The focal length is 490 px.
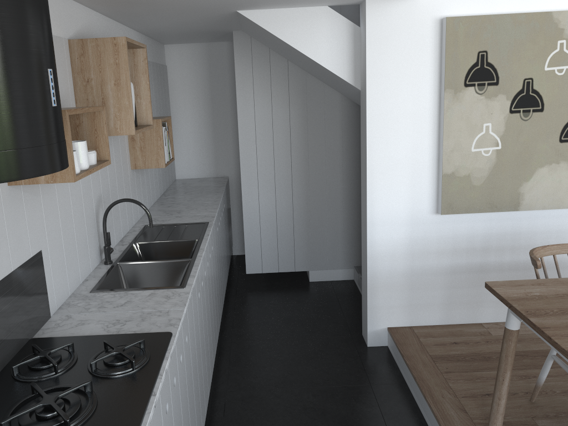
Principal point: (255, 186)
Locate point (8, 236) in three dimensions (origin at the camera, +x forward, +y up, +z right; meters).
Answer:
(1.76, -0.18, -0.89)

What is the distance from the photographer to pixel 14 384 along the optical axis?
62.5 inches

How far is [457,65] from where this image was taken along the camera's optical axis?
2978mm

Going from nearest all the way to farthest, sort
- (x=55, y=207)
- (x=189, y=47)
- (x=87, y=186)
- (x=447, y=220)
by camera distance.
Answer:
(x=55, y=207), (x=87, y=186), (x=447, y=220), (x=189, y=47)

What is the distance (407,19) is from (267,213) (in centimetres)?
211

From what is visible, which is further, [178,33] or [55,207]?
[178,33]

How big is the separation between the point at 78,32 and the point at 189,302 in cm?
153

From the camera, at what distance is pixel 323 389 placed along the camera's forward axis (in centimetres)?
295

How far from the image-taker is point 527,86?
300 cm

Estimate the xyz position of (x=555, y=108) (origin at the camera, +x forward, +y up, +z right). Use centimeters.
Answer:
(303, 48, 185)

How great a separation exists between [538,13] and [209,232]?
2.40 m

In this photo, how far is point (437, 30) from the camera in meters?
2.99

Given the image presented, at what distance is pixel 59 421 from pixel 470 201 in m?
2.68

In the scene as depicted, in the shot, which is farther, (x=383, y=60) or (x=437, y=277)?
(x=437, y=277)

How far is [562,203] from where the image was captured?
3.15 m

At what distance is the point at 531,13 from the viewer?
2917 millimetres

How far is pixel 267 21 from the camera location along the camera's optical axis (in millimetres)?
3146

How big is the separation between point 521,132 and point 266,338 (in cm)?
221

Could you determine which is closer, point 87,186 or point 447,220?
point 87,186

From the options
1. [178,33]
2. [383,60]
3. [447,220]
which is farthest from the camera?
[178,33]

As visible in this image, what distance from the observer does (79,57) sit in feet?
7.96

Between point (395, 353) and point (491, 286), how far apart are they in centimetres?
124

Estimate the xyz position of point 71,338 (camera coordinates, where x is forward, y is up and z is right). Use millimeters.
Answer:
(1869, -579, -699)
